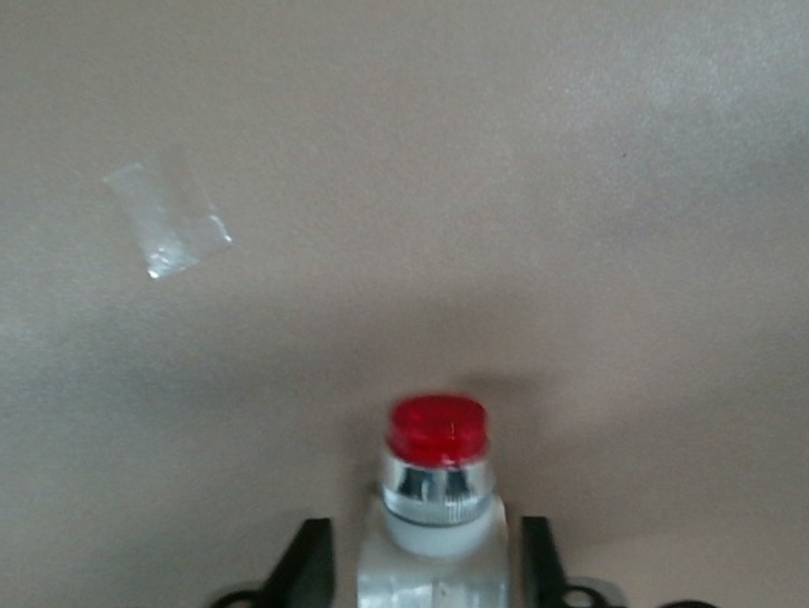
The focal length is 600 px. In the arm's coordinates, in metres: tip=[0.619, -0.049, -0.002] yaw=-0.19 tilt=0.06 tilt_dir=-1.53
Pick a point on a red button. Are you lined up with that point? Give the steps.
Red button: pixel (434, 533)
Spot straight below the gripper: (427, 549)
Gap right in the image ~ 0.003 m
Gap up in the image ~ 0.017 m
Image right, in the arm's axes = (cos(yaw), sin(yaw)) = (cos(-0.19), sin(-0.19)) = (0.982, -0.189)
Image up, in the arm's axes = (-sin(yaw), cos(yaw)) = (0.189, 0.982)
Move = gap right * image right + gap up * image up = 0.003 * (0.982, -0.189) + 0.017 * (0.189, 0.982) = (0.006, 0.016) m
New position = tip + move = (0.619, -0.049) + (0.006, 0.016) = (0.625, -0.033) m
Length of the move = sqrt(0.006**2 + 0.016**2) = 0.017 m
Lined up (within 0.02 m)? 0.017 < 0.02, so yes
